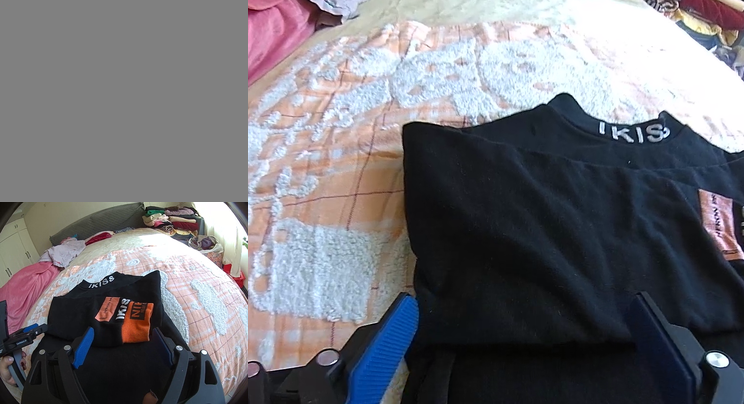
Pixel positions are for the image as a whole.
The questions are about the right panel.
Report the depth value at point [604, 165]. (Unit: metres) approximately 0.242m
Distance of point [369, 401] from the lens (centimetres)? approximately 6.4cm
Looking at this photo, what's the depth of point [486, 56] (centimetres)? approximately 37.8cm
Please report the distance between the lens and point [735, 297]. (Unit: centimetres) approximately 15.5cm
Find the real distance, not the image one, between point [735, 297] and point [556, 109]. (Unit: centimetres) approximately 21.6cm
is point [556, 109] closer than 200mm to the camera nope
